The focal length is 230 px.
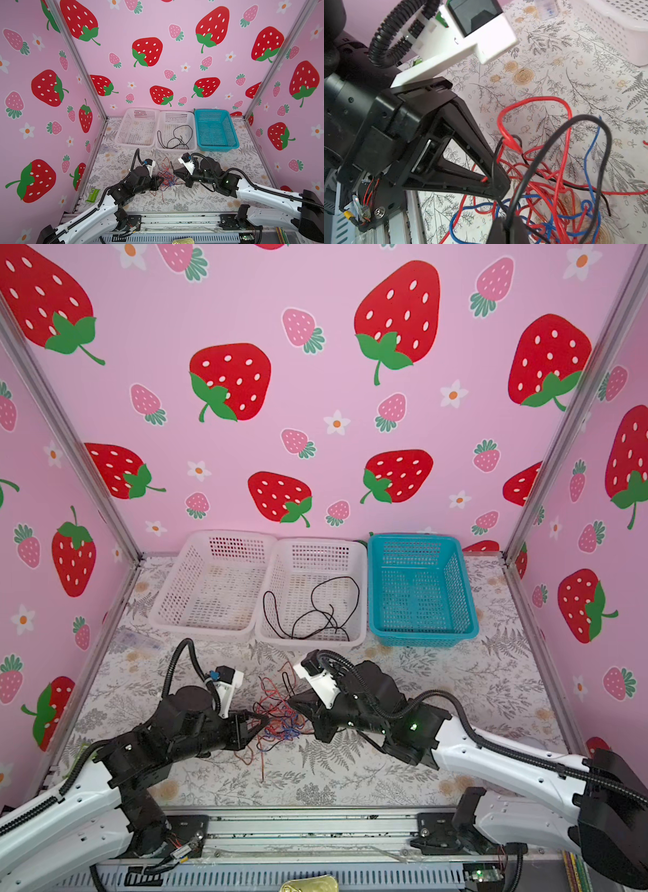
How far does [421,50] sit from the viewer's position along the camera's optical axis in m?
0.17

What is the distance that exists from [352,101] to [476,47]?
9.1 centimetres

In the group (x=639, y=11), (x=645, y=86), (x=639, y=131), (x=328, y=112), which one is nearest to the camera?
(x=328, y=112)

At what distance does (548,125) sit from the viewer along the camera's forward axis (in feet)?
1.14

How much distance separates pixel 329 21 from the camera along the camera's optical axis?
14.6 cm

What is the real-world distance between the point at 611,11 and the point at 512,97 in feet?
0.63

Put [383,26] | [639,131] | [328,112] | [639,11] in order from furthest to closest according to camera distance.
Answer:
1. [639,11]
2. [639,131]
3. [328,112]
4. [383,26]

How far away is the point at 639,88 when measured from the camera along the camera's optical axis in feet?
1.06

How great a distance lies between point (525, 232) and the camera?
0.09 metres

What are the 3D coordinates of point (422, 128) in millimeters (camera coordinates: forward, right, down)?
(158, -40, 3)

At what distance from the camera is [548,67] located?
1.346 ft

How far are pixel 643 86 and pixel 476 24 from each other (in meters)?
0.29

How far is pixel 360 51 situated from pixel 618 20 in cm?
28.3

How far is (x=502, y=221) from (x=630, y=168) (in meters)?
0.25

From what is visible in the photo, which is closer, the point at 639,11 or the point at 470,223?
the point at 470,223

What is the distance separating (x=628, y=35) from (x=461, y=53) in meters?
0.26

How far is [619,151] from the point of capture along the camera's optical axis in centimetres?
28.9

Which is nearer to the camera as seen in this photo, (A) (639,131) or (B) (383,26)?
(B) (383,26)

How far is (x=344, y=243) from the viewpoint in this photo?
36.7 centimetres

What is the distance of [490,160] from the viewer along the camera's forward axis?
182 millimetres

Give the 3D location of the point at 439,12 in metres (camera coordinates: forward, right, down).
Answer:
(0.174, -0.035, -0.077)

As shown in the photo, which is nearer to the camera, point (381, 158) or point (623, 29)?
point (381, 158)

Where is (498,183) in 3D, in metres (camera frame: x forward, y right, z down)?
(0.186, 0.011, 0.043)
